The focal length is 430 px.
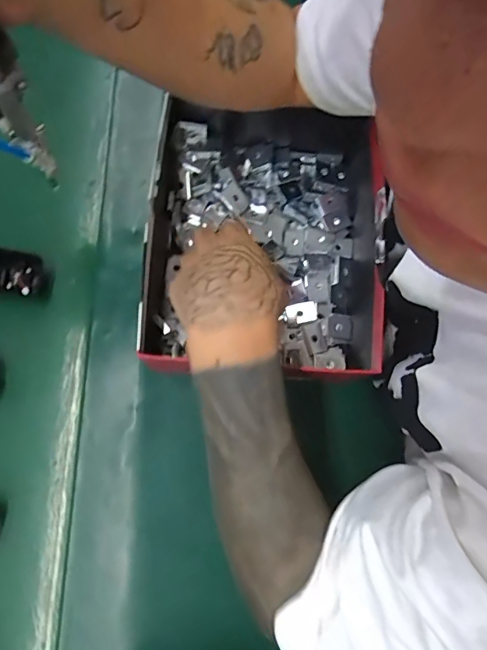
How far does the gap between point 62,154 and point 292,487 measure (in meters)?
0.439

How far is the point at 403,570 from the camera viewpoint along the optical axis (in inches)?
8.02

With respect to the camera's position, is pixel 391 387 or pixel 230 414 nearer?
pixel 230 414

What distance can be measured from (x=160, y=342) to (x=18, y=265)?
0.165m

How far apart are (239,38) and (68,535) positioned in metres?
0.421

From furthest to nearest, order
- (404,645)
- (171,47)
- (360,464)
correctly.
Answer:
(360,464), (171,47), (404,645)

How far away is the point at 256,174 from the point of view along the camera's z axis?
437mm

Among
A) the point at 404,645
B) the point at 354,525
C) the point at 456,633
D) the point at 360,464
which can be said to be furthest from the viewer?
the point at 360,464

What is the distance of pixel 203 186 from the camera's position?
1.402 feet

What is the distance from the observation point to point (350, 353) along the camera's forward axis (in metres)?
0.405

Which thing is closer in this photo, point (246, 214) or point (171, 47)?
point (171, 47)

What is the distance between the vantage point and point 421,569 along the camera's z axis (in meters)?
0.201

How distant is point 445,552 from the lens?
19.7 centimetres

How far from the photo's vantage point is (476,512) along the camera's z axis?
0.656ft

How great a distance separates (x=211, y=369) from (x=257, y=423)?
0.044 metres

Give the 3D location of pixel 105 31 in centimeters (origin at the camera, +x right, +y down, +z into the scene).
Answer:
(-8.3, -17.7, 26.0)

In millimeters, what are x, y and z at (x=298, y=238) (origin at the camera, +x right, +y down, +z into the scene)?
(55, -86, 428)

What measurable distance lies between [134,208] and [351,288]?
23.5 centimetres

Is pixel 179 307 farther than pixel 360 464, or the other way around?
pixel 360 464

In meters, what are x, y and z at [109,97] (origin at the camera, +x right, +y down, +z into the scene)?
(-0.145, -0.246, 0.467)

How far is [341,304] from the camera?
1.374 feet

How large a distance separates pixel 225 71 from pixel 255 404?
0.243 metres

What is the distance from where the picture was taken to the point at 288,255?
0.421 metres
